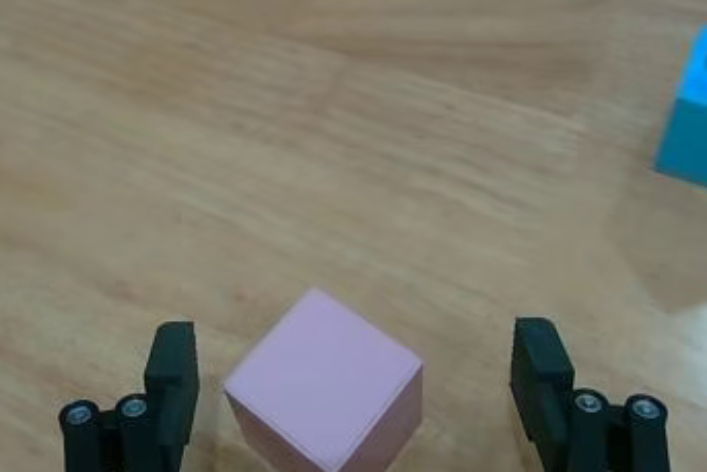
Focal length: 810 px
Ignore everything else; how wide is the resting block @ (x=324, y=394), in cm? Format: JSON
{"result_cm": 4.0}
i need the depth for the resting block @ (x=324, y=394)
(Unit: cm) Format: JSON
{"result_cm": 16.2}
